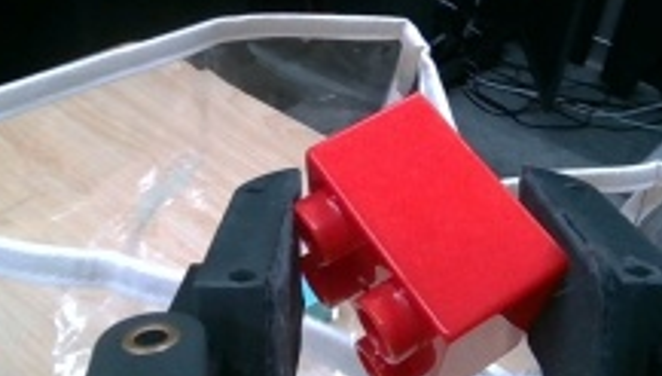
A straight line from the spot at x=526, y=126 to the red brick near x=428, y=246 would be 187 cm long.
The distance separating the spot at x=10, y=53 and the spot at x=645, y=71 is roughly 176 cm.
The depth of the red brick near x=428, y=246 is 9 cm.
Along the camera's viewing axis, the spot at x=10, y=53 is 145 cm out.
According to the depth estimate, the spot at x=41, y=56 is 151 cm from the camera.
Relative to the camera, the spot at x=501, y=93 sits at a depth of 199 cm.
